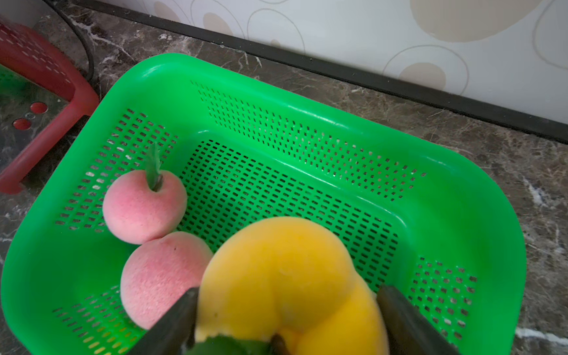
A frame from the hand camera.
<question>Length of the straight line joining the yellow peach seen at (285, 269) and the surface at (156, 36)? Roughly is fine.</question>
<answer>Approx. 454 mm</answer>
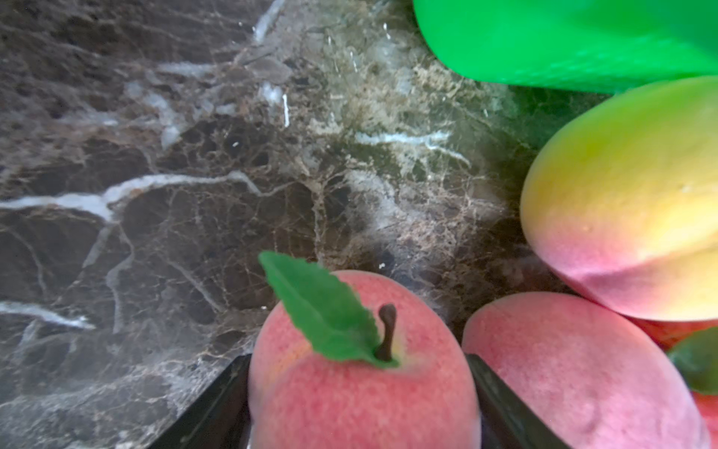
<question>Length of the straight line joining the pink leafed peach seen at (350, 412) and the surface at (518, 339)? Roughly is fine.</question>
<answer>Approx. 74 mm</answer>
